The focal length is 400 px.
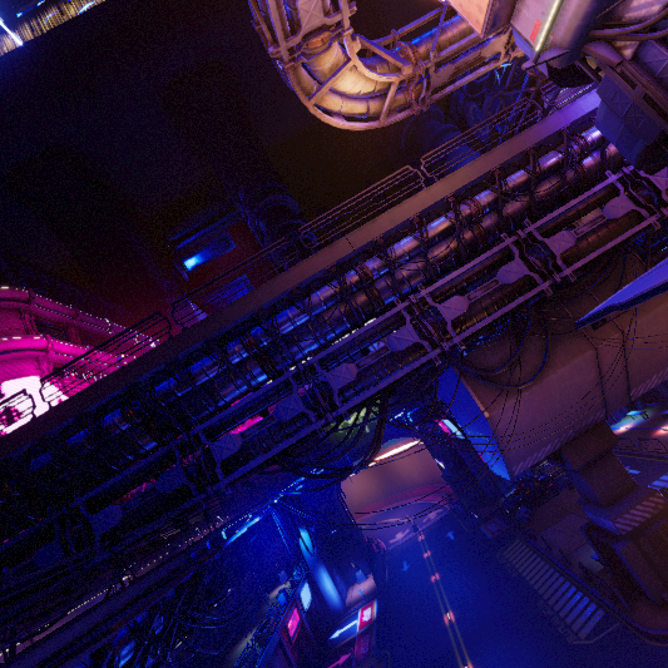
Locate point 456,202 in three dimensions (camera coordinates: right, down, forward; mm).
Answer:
(4825, -5158, 15365)

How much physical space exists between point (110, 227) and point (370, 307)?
194ft

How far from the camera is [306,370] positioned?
51.1ft

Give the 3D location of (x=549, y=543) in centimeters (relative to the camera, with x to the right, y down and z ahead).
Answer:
(1529, 1474, 2833)

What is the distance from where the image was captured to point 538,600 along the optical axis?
77.3 ft

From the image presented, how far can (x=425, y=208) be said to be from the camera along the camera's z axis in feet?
46.5

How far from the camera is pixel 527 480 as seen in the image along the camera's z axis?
3760 centimetres

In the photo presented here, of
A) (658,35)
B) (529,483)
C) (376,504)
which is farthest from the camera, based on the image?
(376,504)

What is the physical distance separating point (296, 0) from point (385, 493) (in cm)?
7660

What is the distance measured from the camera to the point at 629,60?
21.9 ft

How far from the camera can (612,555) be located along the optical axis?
64.8 feet

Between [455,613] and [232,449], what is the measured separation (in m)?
22.9

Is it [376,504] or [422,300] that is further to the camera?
[376,504]

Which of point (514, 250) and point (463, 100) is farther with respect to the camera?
point (463, 100)

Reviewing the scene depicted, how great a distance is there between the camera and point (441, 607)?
2955 cm

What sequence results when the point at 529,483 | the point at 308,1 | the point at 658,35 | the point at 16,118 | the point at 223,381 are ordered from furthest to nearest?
the point at 16,118
the point at 529,483
the point at 223,381
the point at 308,1
the point at 658,35

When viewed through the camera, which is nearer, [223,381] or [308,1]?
[308,1]

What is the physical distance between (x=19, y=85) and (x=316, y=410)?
6505cm

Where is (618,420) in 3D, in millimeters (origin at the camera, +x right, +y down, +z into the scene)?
(31184, 9401, 43188)

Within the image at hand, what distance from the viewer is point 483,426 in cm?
1885

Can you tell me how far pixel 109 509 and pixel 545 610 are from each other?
23.0m

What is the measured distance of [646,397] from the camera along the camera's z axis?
41.5 meters

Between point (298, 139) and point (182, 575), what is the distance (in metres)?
80.8
